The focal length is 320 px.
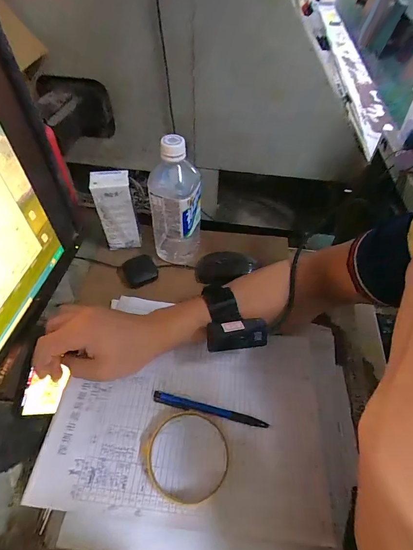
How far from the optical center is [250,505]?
1.011 feet

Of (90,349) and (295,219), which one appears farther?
(295,219)

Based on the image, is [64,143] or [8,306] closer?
[8,306]

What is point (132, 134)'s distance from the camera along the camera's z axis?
1.284 metres

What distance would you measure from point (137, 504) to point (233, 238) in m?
0.404

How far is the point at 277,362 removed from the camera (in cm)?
41.3

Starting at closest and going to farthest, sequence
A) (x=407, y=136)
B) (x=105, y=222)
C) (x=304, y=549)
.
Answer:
(x=304, y=549) → (x=105, y=222) → (x=407, y=136)

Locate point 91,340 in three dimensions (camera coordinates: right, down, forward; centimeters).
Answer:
(-12.2, 6.9, 33.6)

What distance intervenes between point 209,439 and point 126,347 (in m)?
0.134

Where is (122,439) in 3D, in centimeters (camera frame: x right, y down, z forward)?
(-9.0, 17.7, 34.0)

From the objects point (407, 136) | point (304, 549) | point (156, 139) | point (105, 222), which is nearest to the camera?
point (304, 549)

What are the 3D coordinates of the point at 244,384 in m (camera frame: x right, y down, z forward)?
(0.047, 0.136, 0.393)

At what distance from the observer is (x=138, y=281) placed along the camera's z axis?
1.622 ft

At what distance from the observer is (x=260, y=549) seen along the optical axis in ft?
0.956

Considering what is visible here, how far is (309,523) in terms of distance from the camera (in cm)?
30.0

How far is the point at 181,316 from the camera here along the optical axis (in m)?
0.381

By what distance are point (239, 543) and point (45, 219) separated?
1.299 feet

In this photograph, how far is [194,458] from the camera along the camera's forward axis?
0.332 meters

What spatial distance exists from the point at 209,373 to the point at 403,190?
29.77 inches

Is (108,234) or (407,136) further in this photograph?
(407,136)

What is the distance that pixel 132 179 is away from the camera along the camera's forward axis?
1411mm

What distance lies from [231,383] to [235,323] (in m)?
0.083

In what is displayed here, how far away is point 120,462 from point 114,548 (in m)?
0.069
